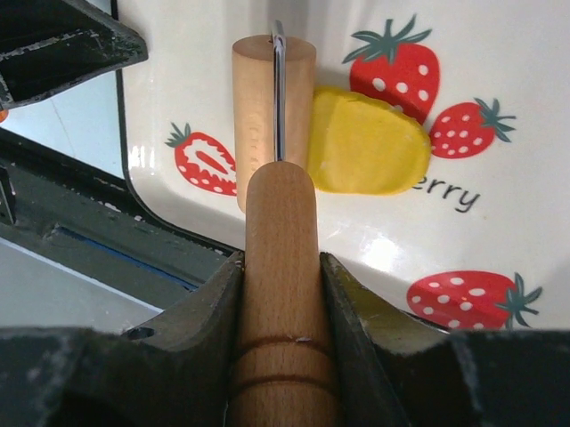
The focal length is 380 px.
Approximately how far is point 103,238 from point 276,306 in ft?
1.012

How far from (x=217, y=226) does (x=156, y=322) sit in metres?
0.222

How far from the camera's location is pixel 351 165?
0.230 meters

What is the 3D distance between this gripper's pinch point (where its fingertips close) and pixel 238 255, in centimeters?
2.1

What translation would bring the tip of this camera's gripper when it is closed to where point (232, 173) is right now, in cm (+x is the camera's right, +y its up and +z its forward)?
(-3.7, 4.6, 11.9)

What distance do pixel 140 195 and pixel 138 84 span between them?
83 millimetres

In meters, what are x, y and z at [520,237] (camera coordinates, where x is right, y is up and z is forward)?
(0.144, -0.015, 0.232)

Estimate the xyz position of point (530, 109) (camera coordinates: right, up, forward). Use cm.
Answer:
(12.2, 5.2, 18.9)

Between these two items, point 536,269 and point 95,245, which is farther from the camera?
point 95,245

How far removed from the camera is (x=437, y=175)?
224 millimetres

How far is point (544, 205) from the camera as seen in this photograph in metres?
0.216

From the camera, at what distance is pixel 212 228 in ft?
0.991

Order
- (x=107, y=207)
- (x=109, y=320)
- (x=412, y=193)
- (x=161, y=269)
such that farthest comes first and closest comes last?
(x=109, y=320), (x=161, y=269), (x=107, y=207), (x=412, y=193)

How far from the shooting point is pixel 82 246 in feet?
1.243

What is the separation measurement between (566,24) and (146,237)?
1.055ft

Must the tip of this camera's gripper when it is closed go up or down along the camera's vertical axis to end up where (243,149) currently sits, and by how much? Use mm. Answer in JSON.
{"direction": "up", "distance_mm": 51}

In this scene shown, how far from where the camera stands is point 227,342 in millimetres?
99

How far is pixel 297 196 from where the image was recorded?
0.143 metres

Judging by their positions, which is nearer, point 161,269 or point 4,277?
point 161,269

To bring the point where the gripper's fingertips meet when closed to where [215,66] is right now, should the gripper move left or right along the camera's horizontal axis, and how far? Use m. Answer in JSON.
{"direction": "left", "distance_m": 0.040}

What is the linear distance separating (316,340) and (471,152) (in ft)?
0.520

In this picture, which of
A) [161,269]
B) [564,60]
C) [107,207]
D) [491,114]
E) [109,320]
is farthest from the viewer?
[109,320]

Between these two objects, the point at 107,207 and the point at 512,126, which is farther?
the point at 107,207

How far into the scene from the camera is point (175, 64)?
0.760ft

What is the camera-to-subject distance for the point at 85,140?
29.7 centimetres

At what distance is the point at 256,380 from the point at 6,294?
0.552 m

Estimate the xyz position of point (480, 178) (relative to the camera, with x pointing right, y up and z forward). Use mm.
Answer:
(111, 20, 217)
